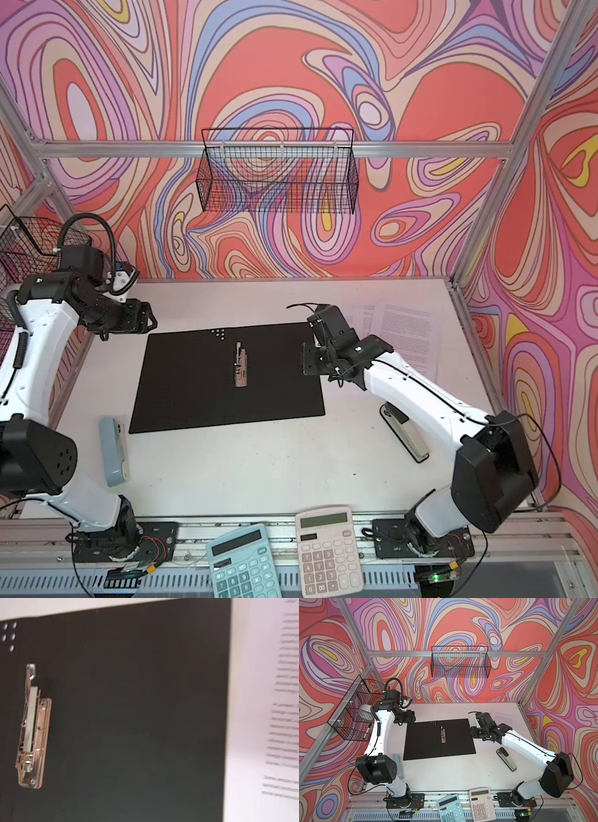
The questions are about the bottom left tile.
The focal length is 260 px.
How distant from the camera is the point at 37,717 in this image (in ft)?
0.99

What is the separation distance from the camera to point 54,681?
0.32 metres

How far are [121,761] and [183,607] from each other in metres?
0.17

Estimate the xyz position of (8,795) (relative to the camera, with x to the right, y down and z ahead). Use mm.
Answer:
(-171, 98, 292)

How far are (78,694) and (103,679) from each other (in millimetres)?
35

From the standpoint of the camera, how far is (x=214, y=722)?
258 mm

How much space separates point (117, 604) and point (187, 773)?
20.5cm

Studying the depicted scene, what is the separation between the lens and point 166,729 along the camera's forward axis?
268 millimetres

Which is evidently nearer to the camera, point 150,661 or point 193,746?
point 193,746

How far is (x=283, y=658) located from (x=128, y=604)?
0.18 metres

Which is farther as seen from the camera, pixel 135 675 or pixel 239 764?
pixel 135 675

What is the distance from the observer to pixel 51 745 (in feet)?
0.97

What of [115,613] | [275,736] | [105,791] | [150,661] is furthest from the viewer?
[115,613]

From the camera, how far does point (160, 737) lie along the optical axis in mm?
268

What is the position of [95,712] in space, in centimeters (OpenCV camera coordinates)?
(-6.2, 0.4, 29.4)

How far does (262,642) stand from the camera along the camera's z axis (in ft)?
0.89

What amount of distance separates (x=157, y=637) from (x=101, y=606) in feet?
0.28

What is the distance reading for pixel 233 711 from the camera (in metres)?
0.26

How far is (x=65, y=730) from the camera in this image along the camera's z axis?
0.975 feet

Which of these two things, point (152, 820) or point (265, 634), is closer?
point (152, 820)

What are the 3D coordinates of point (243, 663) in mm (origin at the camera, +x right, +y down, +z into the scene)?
(92, -41, 269)

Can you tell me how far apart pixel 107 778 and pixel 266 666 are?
191mm

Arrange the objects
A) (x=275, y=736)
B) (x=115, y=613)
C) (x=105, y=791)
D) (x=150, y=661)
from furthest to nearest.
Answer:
(x=115, y=613)
(x=150, y=661)
(x=105, y=791)
(x=275, y=736)
